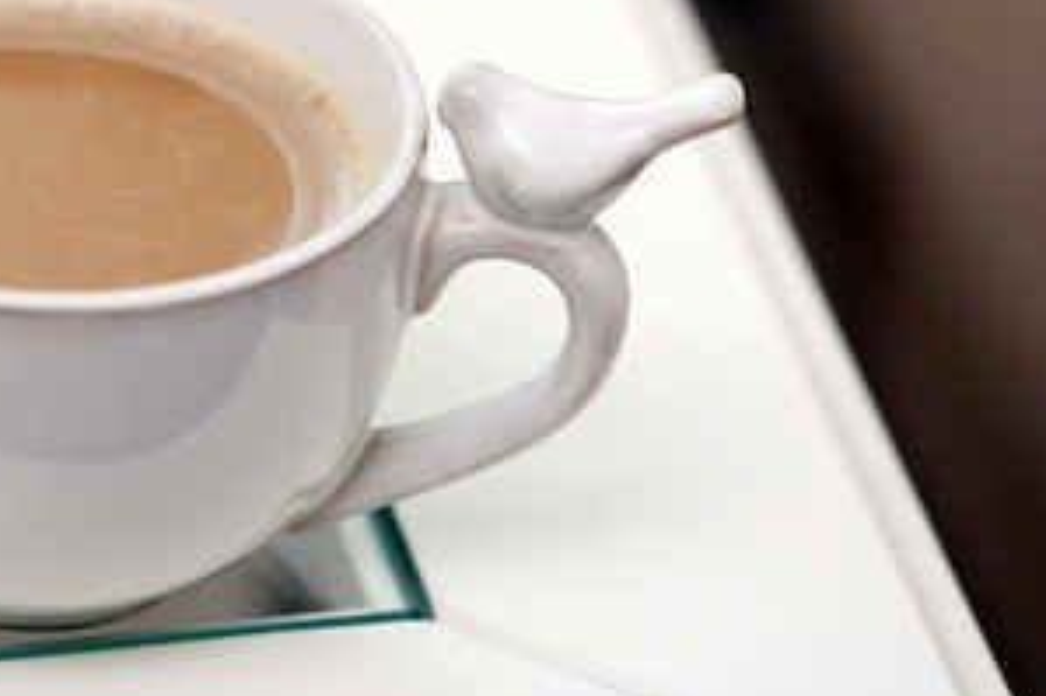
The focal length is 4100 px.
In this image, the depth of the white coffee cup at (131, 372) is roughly 49.2 cm.
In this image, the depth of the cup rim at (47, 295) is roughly 48.7 cm.
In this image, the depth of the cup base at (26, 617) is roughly 52.9 cm.
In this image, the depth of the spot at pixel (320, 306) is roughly 50.2 cm.
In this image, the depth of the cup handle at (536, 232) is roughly 51.6 cm.
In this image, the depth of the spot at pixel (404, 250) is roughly 51.5 cm.
